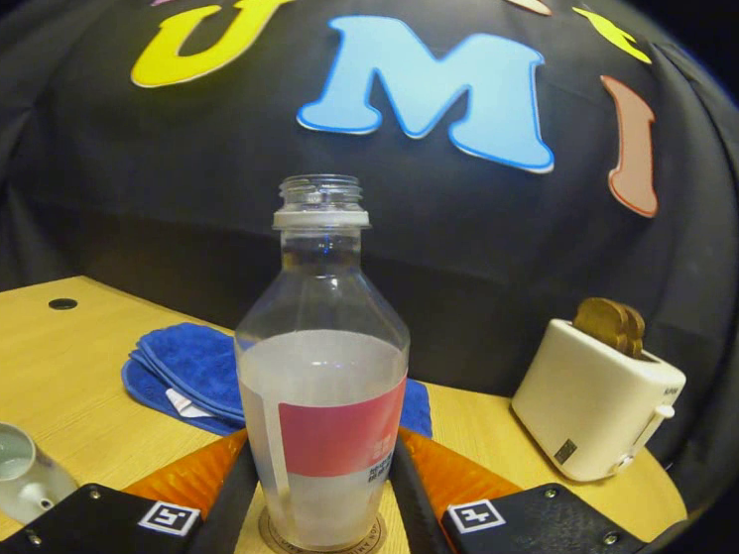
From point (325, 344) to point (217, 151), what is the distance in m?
0.47

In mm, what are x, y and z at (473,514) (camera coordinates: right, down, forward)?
(34, 74, 62)

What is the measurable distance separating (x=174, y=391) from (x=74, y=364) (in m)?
0.16

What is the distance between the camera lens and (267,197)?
430mm

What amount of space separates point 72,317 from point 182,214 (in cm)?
27.9

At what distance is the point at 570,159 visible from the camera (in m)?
0.39

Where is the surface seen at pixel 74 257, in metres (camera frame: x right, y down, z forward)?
(-0.661, -0.068, 0.493)

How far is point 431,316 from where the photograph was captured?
432 mm

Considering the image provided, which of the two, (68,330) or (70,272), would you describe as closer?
(68,330)

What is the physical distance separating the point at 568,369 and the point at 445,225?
0.864 feet

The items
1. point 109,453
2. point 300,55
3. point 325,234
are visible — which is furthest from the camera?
point 300,55

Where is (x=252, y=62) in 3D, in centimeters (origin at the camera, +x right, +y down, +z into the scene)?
(-17.5, -42.3, 39.9)

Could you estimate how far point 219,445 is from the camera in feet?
0.35

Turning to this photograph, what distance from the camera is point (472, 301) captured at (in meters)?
0.42

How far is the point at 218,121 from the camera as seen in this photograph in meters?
0.42

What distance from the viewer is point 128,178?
1.440 ft

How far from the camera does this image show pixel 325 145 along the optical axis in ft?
1.35

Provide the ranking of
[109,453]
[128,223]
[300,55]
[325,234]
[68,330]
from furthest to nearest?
[128,223], [300,55], [68,330], [109,453], [325,234]

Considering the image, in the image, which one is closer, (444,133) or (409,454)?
(409,454)

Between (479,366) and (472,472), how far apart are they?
0.37 meters

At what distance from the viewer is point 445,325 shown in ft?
1.42

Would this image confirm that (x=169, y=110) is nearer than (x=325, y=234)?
No

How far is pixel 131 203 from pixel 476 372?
0.67 m
